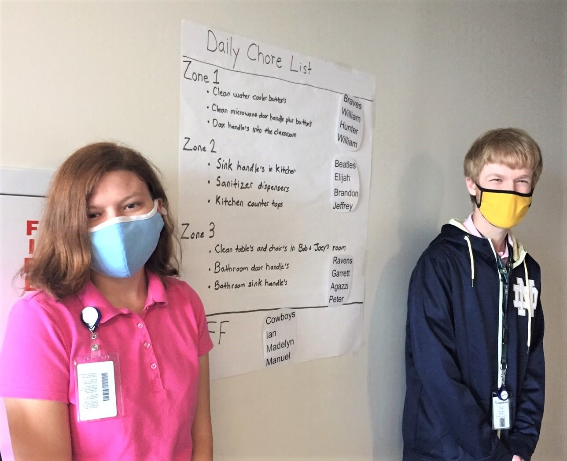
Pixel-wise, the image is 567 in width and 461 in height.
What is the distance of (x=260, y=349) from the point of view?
57.3 inches

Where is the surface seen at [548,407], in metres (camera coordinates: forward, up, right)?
(2.30, -0.85, 1.27)

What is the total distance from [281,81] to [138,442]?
3.48 feet

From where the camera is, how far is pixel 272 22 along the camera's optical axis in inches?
57.1

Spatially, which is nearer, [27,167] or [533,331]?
[27,167]

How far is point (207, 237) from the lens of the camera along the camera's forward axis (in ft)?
4.39

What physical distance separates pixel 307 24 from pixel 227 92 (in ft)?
1.30

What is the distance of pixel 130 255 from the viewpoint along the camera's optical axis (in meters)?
0.99

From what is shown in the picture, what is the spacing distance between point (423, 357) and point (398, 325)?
0.34 metres

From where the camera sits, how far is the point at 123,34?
1.18m

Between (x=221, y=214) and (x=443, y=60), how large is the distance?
1.18 meters

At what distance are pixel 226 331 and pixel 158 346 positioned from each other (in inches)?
14.6

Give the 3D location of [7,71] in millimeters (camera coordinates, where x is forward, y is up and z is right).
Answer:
(1043, 348, -601)

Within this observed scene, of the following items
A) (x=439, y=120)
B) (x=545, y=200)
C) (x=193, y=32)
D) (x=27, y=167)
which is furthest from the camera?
(x=545, y=200)

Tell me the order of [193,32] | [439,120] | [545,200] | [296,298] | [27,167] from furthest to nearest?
1. [545,200]
2. [439,120]
3. [296,298]
4. [193,32]
5. [27,167]

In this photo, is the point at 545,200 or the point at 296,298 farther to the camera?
the point at 545,200

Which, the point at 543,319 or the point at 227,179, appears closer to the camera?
the point at 227,179

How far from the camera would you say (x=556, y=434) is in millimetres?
2336

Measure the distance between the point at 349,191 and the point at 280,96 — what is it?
0.41m

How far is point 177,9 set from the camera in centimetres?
126

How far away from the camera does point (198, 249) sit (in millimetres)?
1324

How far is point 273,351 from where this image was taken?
1.48 metres

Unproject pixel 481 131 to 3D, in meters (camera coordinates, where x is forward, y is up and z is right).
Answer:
(2.05, 0.43, 0.85)
